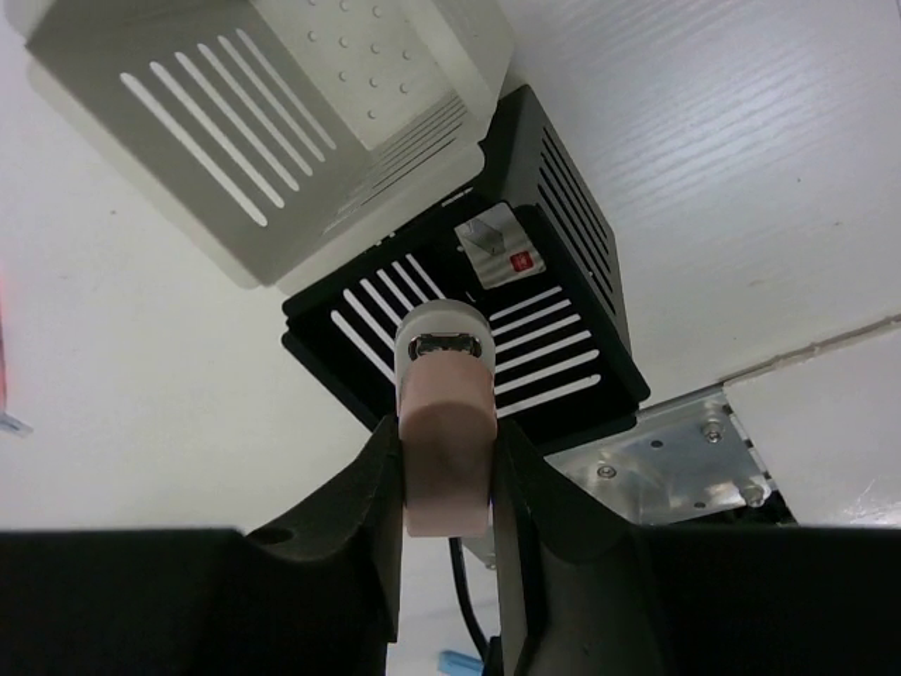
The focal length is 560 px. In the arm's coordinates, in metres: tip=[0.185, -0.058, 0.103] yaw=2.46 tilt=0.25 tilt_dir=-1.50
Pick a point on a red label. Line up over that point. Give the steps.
Red label: at (521, 261)
Where the gripper would land: (450, 425)
Error right in the image: about 0.011 m
Error up in the image: about -0.008 m, after correcting for the viewing angle (in raw pixels, the point is above the landing spot)
Image right, in the arm's axes = (cos(yaw), sin(yaw)) = (cos(2.46), sin(2.46)) = (-0.777, 0.630)
Image up, in the arm's axes = (-sin(yaw), cos(yaw)) = (-0.630, -0.777)
Move = error right * image right + error up * image up = 0.011 * (-0.777, 0.630) + (-0.008) * (-0.630, -0.777) = (-0.004, 0.013) m
New position = tip + move = (0.185, -0.058) + (-0.004, 0.013) = (0.181, -0.045) m
Length of the move = sqrt((-0.004)^2 + 0.013^2) = 0.014 m
Lined up to begin with (within 0.02 m)? 0.014 < 0.02, so yes
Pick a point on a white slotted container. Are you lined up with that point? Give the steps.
White slotted container: at (289, 127)
Where the gripper would land: (450, 425)
Error right in the image: about -0.072 m
Error up in the image: about 0.049 m
Image right, in the arm's axes = (cos(yaw), sin(yaw)) = (cos(2.46), sin(2.46)) = (-0.777, 0.630)
Image up, in the arm's axes = (-sin(yaw), cos(yaw)) = (-0.630, -0.777)
Move = error right * image right + error up * image up = -0.072 * (-0.777, 0.630) + 0.049 * (-0.630, -0.777) = (0.025, -0.083) m
New position = tip + move = (0.185, -0.058) + (0.025, -0.083) = (0.210, -0.141) m
Length of the move = sqrt(0.025^2 + (-0.083)^2) = 0.087 m
Lined up (within 0.02 m)? 0.087 >= 0.02, so no
